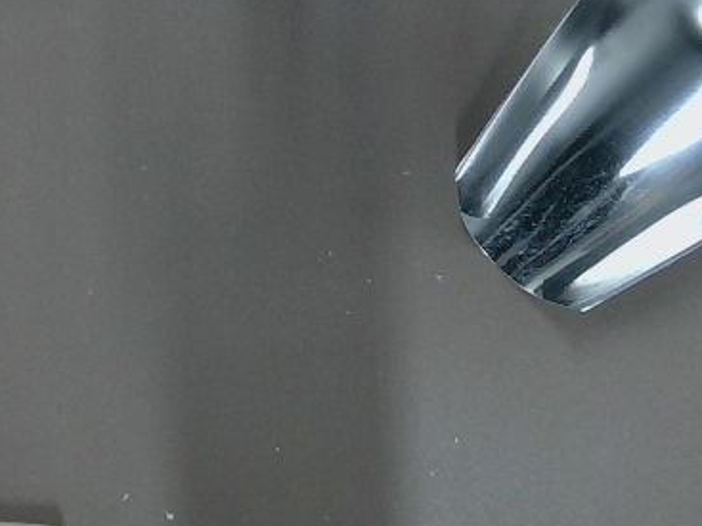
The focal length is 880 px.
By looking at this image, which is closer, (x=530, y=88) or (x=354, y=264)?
(x=530, y=88)

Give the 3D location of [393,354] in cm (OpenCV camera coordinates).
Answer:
(1.7, 3.6, 34.8)

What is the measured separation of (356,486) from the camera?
353mm

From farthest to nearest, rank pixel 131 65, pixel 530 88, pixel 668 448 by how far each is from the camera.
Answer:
pixel 131 65 > pixel 668 448 > pixel 530 88

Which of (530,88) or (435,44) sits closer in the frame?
(530,88)

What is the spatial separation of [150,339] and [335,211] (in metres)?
0.091

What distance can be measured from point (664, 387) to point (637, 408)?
0.51 inches

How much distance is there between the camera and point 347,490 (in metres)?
0.353

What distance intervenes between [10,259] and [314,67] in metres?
0.146

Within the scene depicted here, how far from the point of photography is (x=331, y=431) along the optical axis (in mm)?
353

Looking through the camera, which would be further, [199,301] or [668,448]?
[199,301]

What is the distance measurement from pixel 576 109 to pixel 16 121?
223 mm

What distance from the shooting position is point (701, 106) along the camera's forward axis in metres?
0.304

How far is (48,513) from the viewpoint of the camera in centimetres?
37.2

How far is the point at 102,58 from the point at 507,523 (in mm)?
243

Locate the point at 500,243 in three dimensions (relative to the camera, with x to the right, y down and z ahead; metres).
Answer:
(0.056, -0.007, 0.332)

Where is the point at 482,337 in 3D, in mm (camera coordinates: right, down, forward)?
(51, 29, 342)

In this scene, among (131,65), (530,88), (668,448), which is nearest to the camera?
(530,88)

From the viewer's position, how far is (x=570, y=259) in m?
0.322

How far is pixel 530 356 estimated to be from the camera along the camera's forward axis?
0.339 meters

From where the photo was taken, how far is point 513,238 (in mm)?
329

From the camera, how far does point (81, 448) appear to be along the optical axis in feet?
1.210

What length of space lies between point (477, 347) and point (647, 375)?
0.214ft
